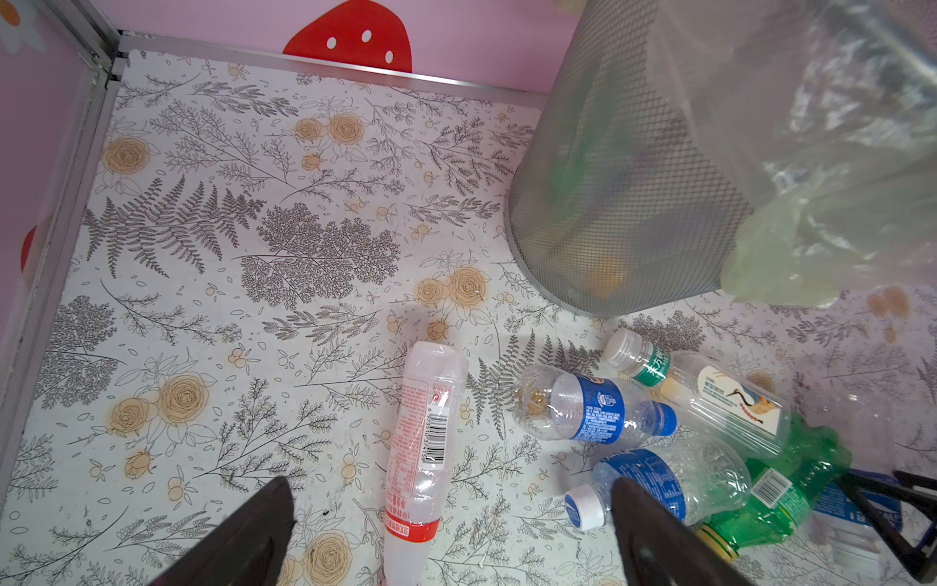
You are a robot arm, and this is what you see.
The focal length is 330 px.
From fingertips to the bin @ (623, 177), what's the distance? A rough figure will do. Tell me briefly.

The bin sits 19 cm from the gripper's fingertips.

Give me the depth of the red-capped bottle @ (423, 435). A rough figure will do. Tell me briefly.

The red-capped bottle is at a depth of 26 cm.

can u tell if the red-capped bottle is left or right of gripper
Use a full sentence.

To grasp the red-capped bottle, the jaws have to slide left.

